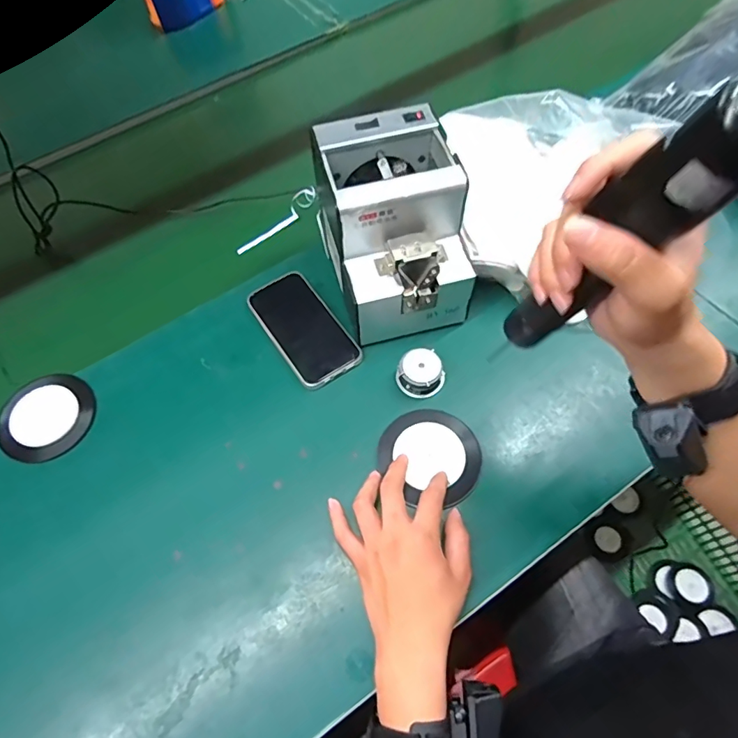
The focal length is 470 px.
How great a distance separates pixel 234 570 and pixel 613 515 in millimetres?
1009

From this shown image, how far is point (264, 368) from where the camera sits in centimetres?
51.8

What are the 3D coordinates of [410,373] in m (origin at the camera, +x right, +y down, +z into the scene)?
(0.042, 0.007, 0.484)

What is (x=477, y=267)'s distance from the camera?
522mm

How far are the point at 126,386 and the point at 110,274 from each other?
0.184 metres

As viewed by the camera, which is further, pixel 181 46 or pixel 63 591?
pixel 181 46

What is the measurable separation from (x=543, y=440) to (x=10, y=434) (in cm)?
54.8

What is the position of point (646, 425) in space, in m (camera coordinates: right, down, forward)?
(0.183, 0.038, 0.313)

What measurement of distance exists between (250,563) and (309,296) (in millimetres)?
298

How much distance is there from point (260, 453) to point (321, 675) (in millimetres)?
210

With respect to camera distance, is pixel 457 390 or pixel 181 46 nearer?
pixel 457 390

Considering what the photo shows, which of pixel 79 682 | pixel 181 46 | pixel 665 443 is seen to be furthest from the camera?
pixel 181 46

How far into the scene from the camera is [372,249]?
0.489 meters

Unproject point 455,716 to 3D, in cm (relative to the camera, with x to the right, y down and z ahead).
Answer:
(6.5, 26.5, 33.9)

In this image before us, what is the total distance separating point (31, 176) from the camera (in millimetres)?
578

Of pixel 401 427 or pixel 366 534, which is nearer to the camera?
pixel 366 534

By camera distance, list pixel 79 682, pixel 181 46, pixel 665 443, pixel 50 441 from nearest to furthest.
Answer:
pixel 665 443, pixel 79 682, pixel 50 441, pixel 181 46

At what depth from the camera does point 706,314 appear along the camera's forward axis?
0.552m

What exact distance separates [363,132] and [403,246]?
0.122 meters

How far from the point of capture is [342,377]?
1.661 feet

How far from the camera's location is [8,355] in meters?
0.557

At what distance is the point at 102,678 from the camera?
367 millimetres

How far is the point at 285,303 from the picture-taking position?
1.804 ft
